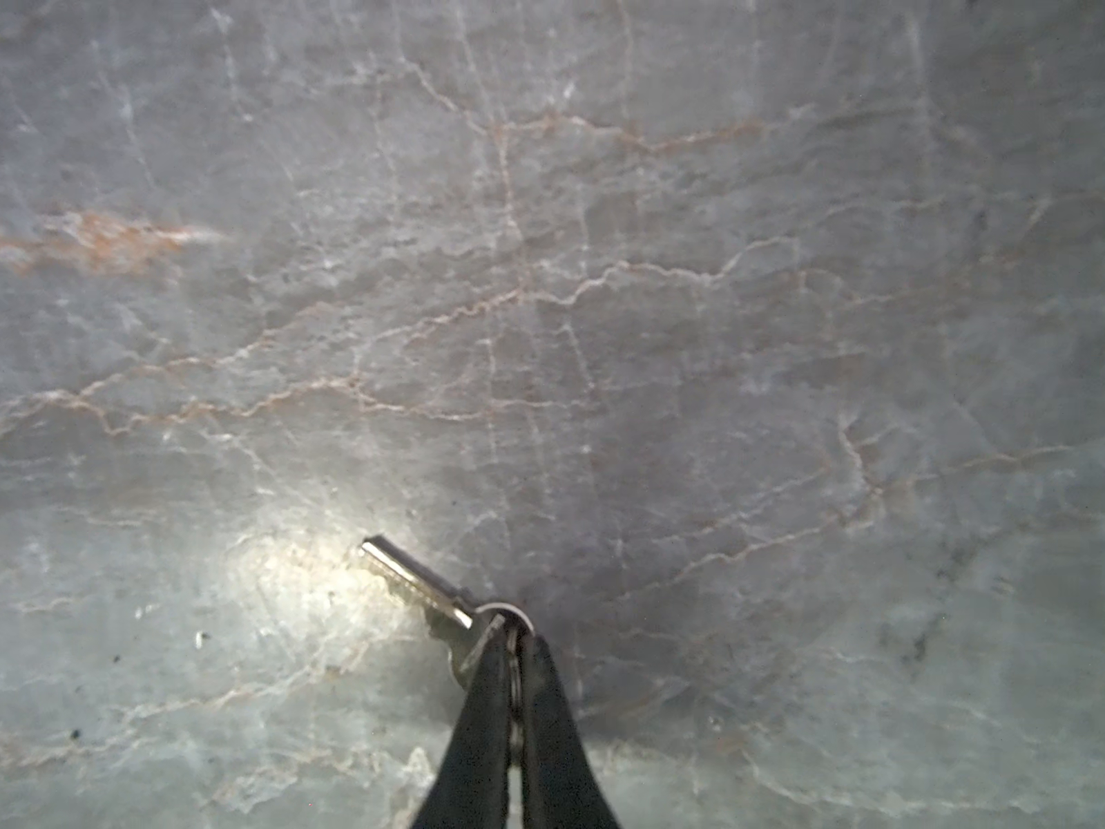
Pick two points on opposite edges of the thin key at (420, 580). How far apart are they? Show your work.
Actual size ≈ 2.8 cm
Edges: (364, 541), (473, 617)
Size in the image = √((473 - 364)² + (617 - 541)²) = 133 px
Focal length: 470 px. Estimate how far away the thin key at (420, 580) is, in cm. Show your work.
Depth = focal length × actual size / size in the image = 470 × 2.8 / 133 = 9.9 cm
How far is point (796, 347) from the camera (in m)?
0.088
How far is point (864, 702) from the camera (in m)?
0.097
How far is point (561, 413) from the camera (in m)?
0.093
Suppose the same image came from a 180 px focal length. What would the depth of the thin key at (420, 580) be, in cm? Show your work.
Depth = focal length × actual size / size in the image = 180 × 2.8 / 133 = 3.8 cm
